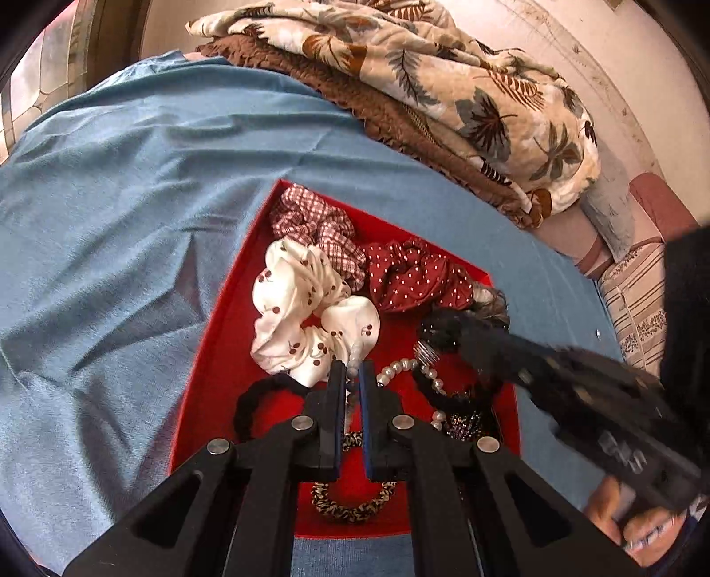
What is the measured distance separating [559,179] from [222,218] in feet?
2.123

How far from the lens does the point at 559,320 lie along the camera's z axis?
391mm

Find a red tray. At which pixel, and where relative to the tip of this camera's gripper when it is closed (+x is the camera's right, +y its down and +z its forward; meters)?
[222, 355], offset (-0.077, 0.000, 0.015)

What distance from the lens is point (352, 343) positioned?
6.25 inches

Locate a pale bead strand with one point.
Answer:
(352, 391)

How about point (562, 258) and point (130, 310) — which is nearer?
point (130, 310)

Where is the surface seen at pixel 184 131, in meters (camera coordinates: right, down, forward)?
(-0.186, -0.183, 0.216)

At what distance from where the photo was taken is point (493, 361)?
0.116 m

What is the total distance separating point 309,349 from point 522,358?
0.349 feet

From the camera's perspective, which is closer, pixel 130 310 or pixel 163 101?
pixel 130 310

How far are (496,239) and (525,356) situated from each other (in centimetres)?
37.3

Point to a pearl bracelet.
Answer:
[400, 369]

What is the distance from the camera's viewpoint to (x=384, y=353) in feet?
0.652

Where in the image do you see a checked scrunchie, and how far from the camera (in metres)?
(311,222), 0.197 metres

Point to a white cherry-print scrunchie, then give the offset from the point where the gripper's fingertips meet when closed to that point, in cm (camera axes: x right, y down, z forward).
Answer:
(302, 311), offset (-2.6, -2.8, 0.9)

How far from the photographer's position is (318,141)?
13.18 inches

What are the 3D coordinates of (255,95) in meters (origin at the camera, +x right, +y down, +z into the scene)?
(-0.158, -0.326, 0.330)

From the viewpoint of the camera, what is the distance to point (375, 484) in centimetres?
14.1

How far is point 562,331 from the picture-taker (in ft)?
1.230

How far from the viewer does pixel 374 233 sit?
0.797ft

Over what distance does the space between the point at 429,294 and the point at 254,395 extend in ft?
0.423

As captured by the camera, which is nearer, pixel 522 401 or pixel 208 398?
pixel 208 398

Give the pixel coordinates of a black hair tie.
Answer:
(249, 404)
